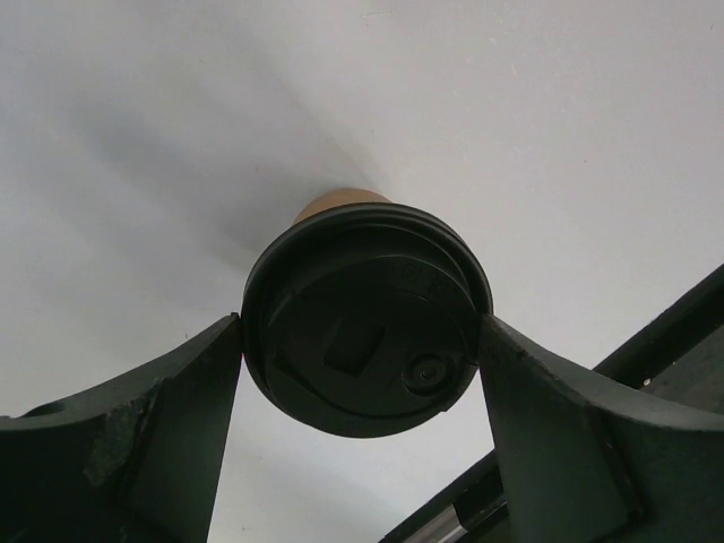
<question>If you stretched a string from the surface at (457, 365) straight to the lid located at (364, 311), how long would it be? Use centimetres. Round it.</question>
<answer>4 cm</answer>
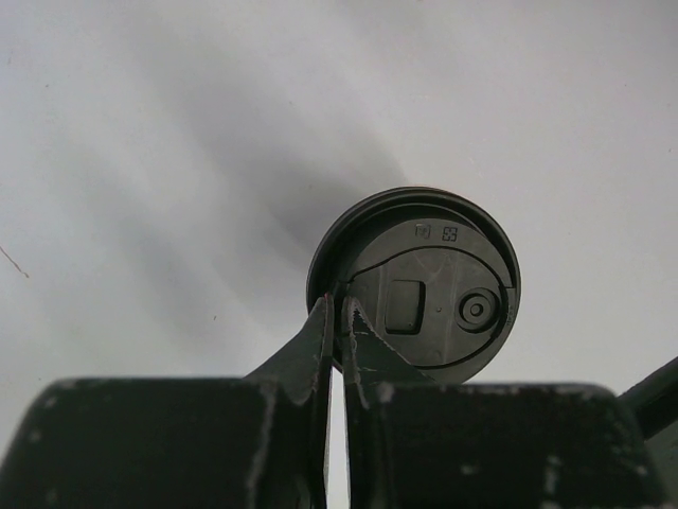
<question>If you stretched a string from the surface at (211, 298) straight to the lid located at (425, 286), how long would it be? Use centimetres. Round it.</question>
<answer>15 cm</answer>
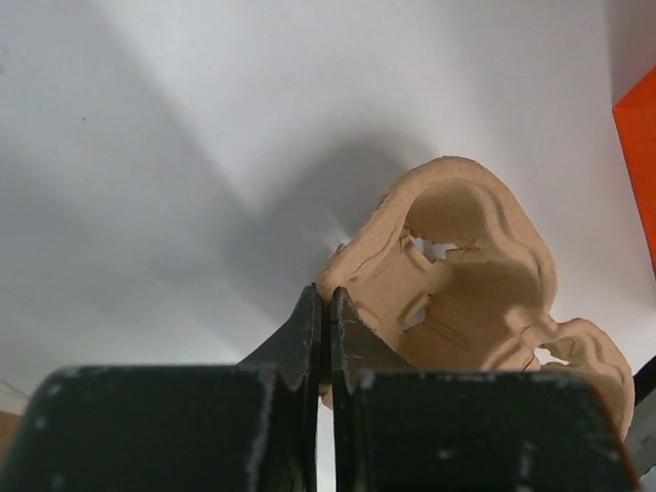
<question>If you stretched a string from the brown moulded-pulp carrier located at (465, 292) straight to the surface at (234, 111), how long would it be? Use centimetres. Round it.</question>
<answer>13 cm</answer>
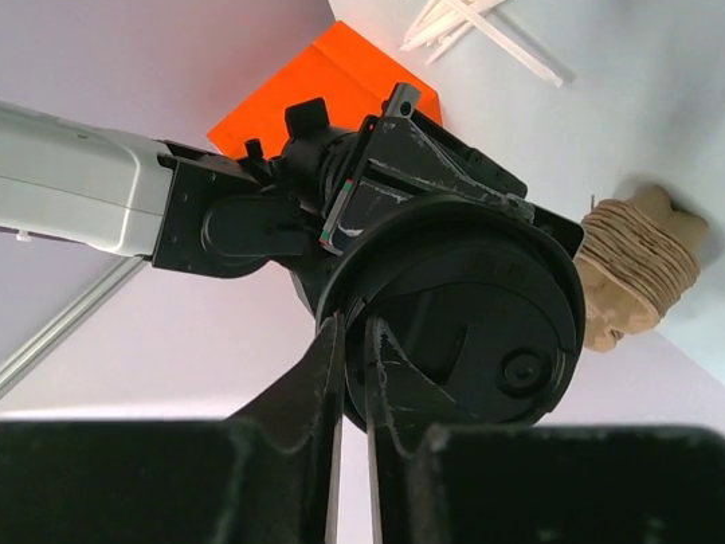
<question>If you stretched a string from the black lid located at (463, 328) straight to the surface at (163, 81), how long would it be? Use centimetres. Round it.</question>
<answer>71 cm</answer>
